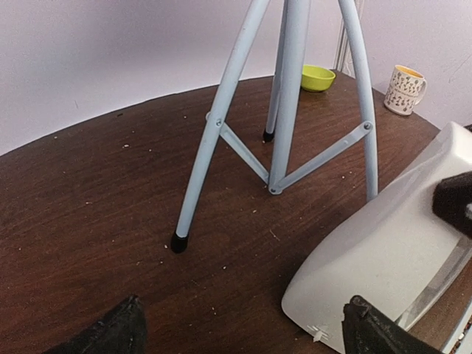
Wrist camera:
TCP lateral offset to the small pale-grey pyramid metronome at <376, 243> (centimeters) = 7 right
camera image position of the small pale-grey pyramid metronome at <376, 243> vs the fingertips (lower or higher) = higher
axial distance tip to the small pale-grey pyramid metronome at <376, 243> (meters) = 0.03
